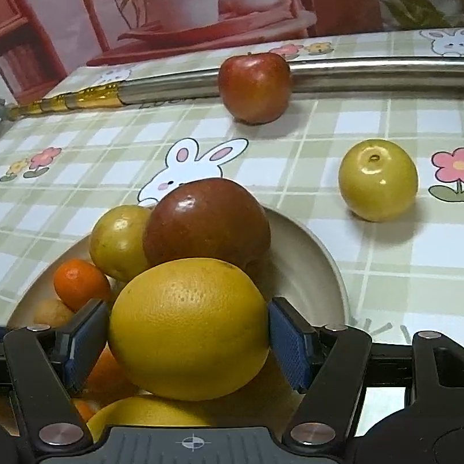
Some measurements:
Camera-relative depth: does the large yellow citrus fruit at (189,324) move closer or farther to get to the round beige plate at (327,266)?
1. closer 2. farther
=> 2
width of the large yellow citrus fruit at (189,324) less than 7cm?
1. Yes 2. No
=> 1
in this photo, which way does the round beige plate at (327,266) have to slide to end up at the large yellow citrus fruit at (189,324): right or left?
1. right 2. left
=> 2
